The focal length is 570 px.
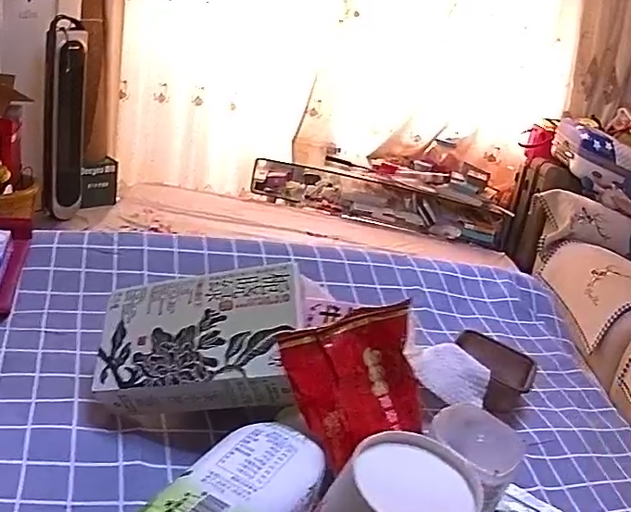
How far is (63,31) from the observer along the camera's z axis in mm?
2103

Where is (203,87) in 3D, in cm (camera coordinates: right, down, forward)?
(-52.2, -86.9, 278.9)

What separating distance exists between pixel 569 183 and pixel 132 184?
2.086m

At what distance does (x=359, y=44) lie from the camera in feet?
9.064

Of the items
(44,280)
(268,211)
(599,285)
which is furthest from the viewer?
(268,211)

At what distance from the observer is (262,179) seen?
8.887 ft

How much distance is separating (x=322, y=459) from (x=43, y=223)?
2334 mm

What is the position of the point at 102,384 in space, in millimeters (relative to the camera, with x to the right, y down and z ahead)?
(-118, 71, 296)

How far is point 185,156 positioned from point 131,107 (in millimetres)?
381

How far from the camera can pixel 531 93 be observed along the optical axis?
2.836m

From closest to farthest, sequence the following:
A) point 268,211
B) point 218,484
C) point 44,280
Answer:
point 218,484, point 44,280, point 268,211

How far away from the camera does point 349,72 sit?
281.1 cm

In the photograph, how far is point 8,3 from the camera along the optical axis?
2.086 meters

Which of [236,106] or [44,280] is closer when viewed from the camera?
[44,280]

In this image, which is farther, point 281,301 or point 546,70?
point 546,70

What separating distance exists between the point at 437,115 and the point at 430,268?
248.5 cm

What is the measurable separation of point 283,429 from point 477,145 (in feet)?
9.545

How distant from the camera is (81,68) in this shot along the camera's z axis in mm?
2220

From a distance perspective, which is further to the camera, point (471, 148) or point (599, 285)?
point (471, 148)

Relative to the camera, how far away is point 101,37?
2.612m

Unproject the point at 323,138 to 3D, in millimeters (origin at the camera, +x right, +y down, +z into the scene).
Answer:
(62, -608, 2930)

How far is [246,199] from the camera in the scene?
2720 millimetres

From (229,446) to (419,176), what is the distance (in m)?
2.653
